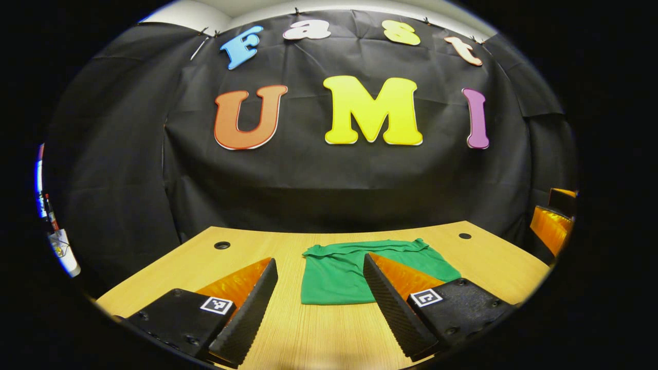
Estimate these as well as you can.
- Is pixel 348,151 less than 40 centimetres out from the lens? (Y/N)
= N
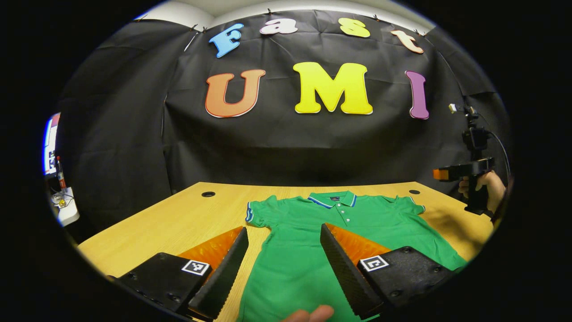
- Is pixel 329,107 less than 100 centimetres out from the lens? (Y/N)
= Y
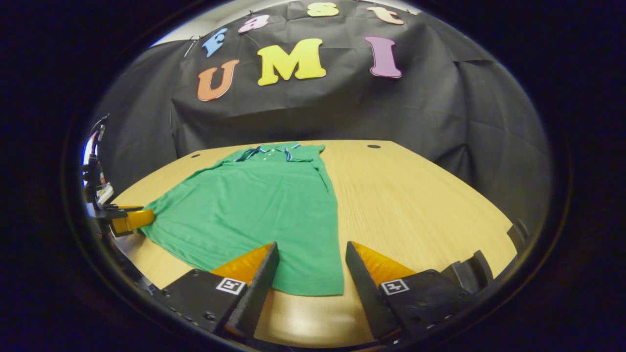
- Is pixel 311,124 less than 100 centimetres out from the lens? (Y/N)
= Y
